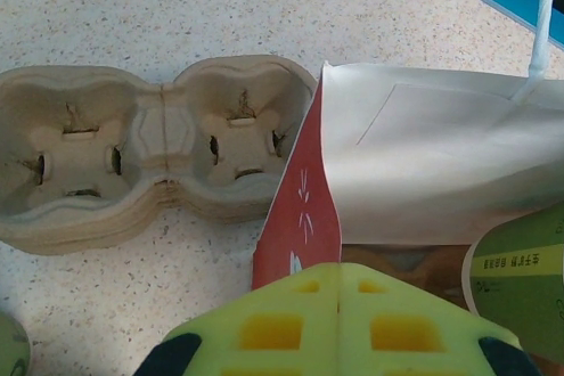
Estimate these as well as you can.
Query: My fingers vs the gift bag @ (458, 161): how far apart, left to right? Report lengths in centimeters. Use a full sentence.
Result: Compared with the fingertips, the gift bag @ (458, 161) sits off to the side by 5 centimetres right.
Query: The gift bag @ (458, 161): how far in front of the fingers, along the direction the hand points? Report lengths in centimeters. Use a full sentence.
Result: Looking down the gripper's axis, the fingertips are behind the gift bag @ (458, 161) by 8 centimetres.
